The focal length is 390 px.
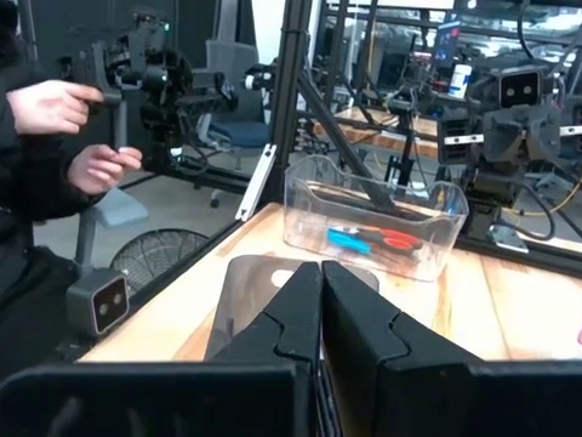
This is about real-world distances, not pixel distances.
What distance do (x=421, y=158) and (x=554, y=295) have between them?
3.878 ft

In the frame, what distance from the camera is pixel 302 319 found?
0.072 metres

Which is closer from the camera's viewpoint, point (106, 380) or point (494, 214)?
point (106, 380)

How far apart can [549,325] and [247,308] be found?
37.7cm

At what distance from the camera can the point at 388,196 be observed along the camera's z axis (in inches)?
23.63

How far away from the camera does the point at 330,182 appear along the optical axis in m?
0.628

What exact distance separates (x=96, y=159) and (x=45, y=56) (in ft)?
8.039

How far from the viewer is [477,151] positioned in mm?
506

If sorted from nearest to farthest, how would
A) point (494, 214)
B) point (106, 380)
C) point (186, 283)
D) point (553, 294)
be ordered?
point (106, 380), point (186, 283), point (553, 294), point (494, 214)

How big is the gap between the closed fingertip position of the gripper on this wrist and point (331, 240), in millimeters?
466

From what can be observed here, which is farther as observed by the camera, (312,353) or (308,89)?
(308,89)

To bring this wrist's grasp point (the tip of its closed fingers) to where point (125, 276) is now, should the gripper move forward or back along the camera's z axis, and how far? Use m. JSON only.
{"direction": "forward", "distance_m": 0.257}

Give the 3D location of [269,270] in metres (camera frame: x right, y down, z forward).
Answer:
(-0.020, 0.049, 0.378)

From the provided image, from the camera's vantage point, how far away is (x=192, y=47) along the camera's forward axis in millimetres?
3403

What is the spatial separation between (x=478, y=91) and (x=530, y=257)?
29.7 centimetres

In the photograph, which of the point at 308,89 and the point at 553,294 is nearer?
the point at 553,294

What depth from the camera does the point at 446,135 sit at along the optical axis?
0.516 metres

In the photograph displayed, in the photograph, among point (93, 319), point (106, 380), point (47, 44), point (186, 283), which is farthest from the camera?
point (47, 44)

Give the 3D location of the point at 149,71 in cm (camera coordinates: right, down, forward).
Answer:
(-23.8, -24.8, 66.2)

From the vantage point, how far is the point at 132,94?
0.727 meters

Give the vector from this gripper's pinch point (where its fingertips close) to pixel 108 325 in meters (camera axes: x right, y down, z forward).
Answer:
(-0.175, 0.078, 0.244)

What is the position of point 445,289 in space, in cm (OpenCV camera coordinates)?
(20.9, 9.6, 53.3)

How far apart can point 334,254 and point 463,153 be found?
22.3 cm

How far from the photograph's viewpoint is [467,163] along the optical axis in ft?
1.692

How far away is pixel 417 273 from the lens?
1.797ft

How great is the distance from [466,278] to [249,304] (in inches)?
13.66

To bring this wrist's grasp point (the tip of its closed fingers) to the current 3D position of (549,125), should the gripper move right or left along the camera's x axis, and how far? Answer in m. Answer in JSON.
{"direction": "right", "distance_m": 0.287}
